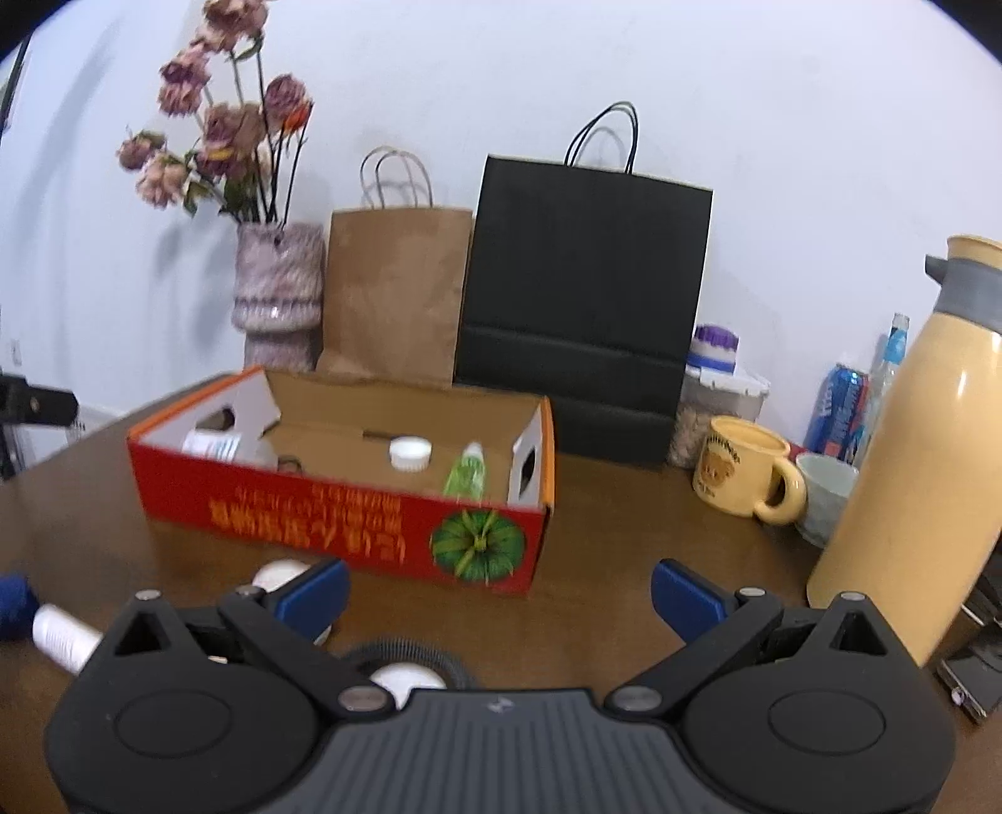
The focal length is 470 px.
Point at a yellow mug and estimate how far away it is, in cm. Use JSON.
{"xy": [743, 462], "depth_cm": 41.3}
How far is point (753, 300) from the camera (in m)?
0.53
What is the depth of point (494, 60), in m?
0.46
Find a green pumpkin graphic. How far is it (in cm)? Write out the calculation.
Pixel: (475, 543)
Opposite edges: (430, 538), (523, 551)
Span in the image = sqrt((523 - 430)^2 + (551 - 538)^2) = 94 px
Actual span ≈ 5.6 cm
Distance from the camera = focal length * actual span / span in the image = 470 * 5.6 / 94 = 28.0 cm
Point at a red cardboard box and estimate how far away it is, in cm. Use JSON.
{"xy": [367, 513], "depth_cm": 27.1}
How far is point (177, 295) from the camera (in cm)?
66.3
